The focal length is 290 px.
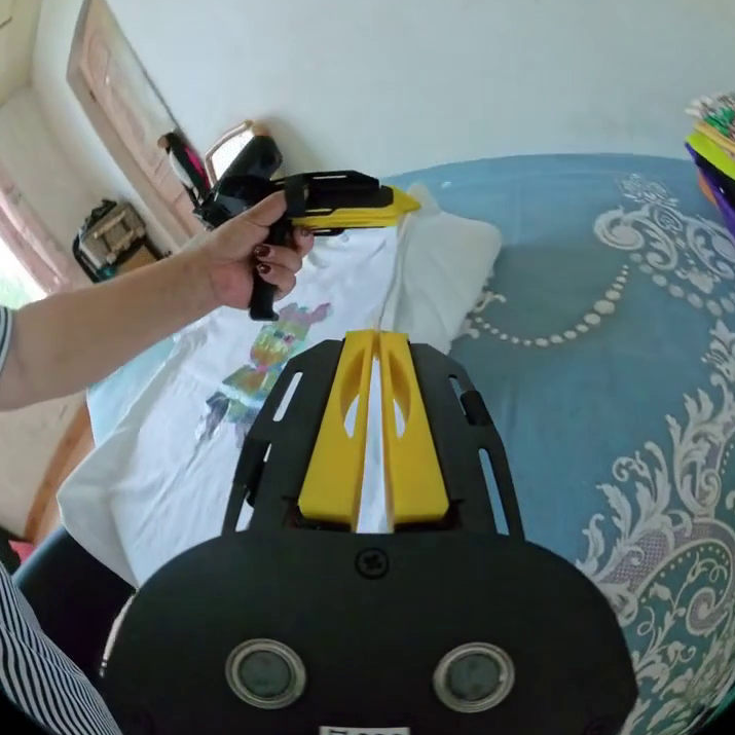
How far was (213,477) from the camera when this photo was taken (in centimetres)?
38.1

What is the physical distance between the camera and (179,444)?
45.9cm

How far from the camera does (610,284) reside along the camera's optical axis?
0.290 meters

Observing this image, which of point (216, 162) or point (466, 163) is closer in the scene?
point (466, 163)

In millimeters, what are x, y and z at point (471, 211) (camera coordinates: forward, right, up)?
(516, 215, 319)

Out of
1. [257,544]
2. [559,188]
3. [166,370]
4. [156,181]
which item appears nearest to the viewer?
[257,544]

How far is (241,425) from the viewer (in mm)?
425

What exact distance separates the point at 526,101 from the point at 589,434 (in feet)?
2.599

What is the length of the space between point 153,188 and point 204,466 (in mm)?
2486

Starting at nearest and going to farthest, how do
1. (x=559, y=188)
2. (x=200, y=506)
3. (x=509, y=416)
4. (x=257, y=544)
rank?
(x=257, y=544) → (x=509, y=416) → (x=200, y=506) → (x=559, y=188)

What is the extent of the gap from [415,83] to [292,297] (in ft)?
2.272

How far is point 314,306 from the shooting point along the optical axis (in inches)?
21.20

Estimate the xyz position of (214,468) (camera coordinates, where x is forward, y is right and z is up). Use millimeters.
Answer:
(392, -232, -156)

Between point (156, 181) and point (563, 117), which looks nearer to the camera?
point (563, 117)

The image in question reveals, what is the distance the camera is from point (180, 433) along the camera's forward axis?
47.8 cm

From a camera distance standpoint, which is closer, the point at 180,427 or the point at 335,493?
the point at 335,493

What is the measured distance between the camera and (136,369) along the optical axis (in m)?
0.767

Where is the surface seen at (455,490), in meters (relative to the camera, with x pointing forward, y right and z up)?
(0.065, 0.021, -0.030)

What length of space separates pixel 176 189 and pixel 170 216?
1.387ft

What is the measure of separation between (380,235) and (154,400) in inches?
26.19

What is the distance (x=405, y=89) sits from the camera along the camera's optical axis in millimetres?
570

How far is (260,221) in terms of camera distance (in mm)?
217

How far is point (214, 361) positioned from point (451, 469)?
622 mm
